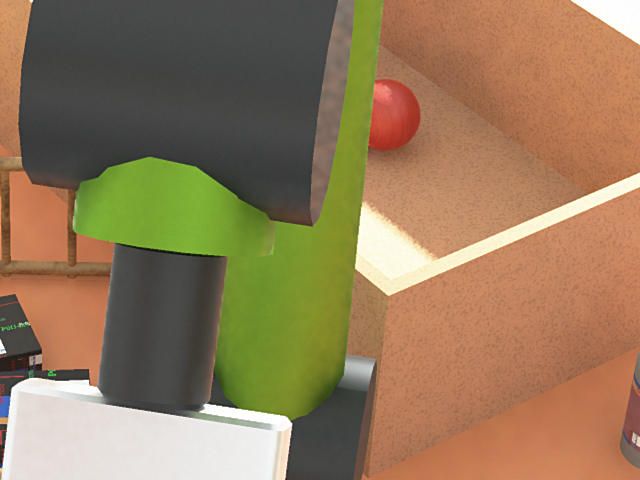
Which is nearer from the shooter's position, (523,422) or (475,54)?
(523,422)

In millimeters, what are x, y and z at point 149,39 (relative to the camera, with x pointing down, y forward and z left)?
(-78, 880, 67)

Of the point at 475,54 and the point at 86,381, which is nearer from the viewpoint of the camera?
the point at 86,381

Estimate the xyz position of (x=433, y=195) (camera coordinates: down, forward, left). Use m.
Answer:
(-0.038, 1.938, -0.098)

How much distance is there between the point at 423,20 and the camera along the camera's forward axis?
2.06m

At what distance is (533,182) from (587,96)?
3.81 inches

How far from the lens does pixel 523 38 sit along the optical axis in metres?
1.96

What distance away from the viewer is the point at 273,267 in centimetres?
134.1

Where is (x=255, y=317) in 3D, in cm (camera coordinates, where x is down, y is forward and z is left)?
(4.7, 136.3, 3.9)

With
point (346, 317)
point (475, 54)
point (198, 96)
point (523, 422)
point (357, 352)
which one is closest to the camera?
point (198, 96)

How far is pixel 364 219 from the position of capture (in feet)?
6.24

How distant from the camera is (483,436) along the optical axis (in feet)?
5.56

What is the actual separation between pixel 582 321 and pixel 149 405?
0.85m

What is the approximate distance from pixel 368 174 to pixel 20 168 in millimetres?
347

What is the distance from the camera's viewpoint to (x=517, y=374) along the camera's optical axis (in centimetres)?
170.4

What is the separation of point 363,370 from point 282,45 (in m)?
0.58

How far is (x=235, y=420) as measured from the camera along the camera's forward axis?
92.6 cm

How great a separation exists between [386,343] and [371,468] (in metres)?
0.12

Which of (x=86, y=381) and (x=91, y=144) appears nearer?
(x=91, y=144)

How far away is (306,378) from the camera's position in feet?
4.55

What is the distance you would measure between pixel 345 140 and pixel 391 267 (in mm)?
556

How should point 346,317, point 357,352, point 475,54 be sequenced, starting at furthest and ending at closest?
1. point 475,54
2. point 357,352
3. point 346,317

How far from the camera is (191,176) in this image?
2.933 feet
